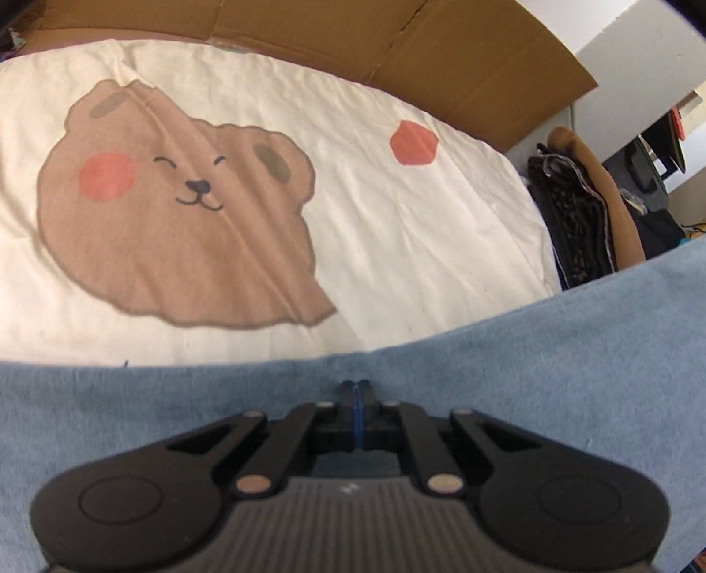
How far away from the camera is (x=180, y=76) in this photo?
203 mm

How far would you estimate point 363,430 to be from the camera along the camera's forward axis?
91 mm

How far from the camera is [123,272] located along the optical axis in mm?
134

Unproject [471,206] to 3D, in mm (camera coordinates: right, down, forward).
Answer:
(127, -106, 311)

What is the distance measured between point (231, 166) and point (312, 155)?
0.070 m

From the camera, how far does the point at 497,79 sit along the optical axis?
30.8 centimetres

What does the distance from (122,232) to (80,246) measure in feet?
0.087

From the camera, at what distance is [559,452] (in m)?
0.062

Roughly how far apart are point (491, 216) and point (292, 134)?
223 mm

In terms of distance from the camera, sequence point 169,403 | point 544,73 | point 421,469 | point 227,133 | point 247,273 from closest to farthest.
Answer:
point 421,469 → point 169,403 → point 247,273 → point 227,133 → point 544,73

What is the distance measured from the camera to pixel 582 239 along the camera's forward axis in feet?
1.074

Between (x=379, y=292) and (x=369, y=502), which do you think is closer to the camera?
(x=369, y=502)

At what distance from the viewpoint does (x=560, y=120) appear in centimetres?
37.5

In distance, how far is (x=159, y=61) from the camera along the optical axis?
199 mm

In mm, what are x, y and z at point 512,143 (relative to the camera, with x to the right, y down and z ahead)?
(246, -250, 402)

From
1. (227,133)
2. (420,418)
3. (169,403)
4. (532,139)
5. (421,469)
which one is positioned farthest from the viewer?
(532,139)

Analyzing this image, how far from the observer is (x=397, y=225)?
24.6 centimetres

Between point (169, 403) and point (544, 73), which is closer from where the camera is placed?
point (169, 403)

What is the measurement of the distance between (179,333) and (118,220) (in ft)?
0.254

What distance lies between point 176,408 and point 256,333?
0.059m

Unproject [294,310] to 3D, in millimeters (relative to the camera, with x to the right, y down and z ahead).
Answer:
(-30, 1, 175)

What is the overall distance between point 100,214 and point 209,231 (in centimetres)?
6.8

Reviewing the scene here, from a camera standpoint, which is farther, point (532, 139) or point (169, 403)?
point (532, 139)
